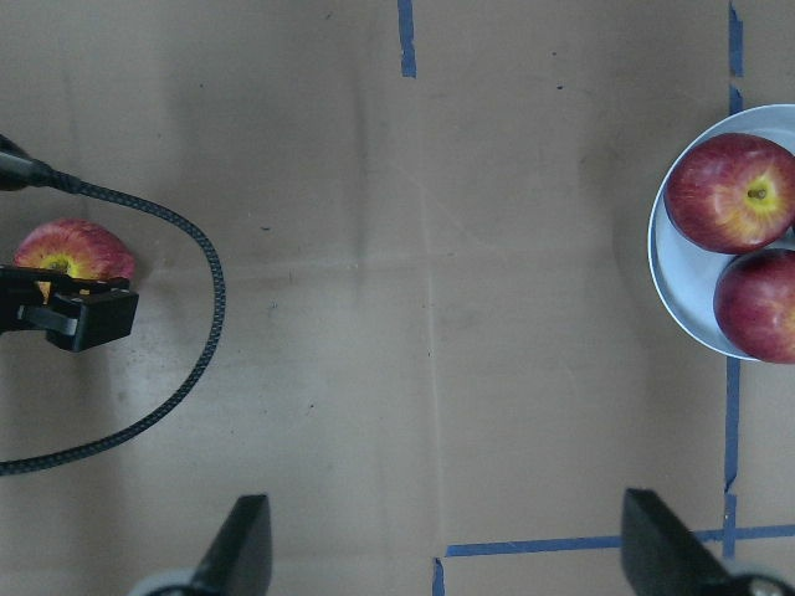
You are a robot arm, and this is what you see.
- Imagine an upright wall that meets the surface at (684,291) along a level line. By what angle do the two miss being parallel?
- 85 degrees.
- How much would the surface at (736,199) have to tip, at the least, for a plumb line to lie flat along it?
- 81 degrees.
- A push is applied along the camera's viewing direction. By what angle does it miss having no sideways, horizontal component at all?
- 8 degrees.
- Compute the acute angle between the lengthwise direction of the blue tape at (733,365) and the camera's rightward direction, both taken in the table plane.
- 85 degrees.
